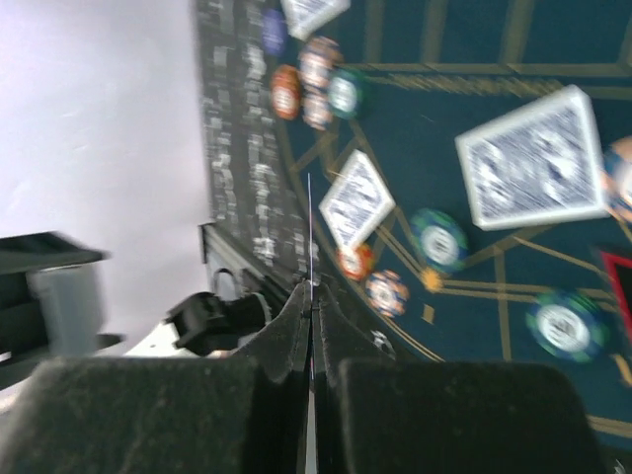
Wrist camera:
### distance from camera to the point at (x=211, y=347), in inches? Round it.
The point at (x=211, y=347) sits about 22 inches away.

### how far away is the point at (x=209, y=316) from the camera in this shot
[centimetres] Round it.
Approximately 55 centimetres.

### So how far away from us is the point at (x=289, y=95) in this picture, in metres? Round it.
About 0.41 metres from the camera.

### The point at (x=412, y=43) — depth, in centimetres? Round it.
Estimated at 29 centimetres.

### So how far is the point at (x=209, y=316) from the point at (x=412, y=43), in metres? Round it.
0.43 metres

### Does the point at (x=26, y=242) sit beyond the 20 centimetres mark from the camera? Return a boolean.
true

